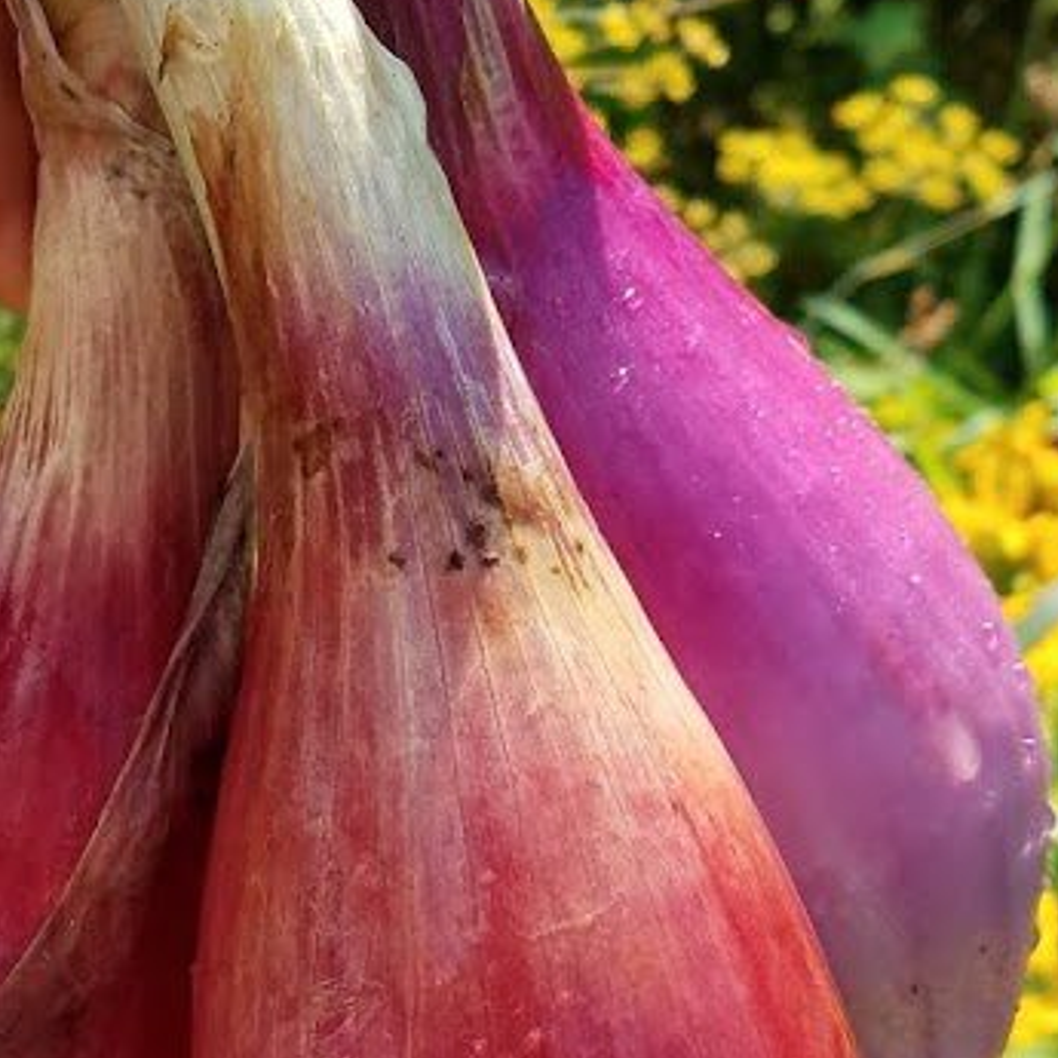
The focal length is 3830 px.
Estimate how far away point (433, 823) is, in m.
0.545
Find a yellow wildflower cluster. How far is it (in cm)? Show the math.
Position in the image: (872, 154)
Opposite edges: (719, 170), (1016, 145)
Size in pixels = √((1016 - 719)² + (170 - 145)²) = 298 px
Physical size ≈ 8.1 cm
Depth = focal length · physical size / size in pixels = 3830 · 8.1 / 298 = 104.1 cm
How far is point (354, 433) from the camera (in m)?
0.567
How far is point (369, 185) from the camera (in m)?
0.574
